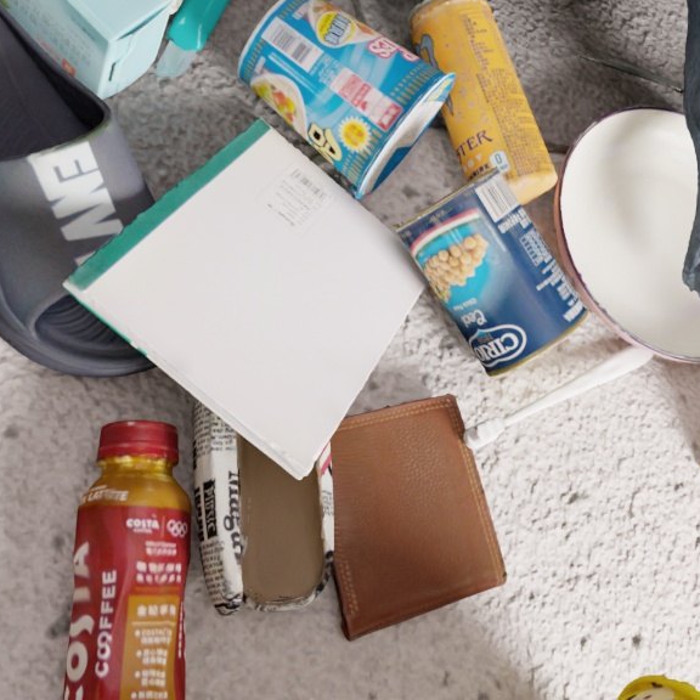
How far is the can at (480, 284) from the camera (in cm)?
69.3
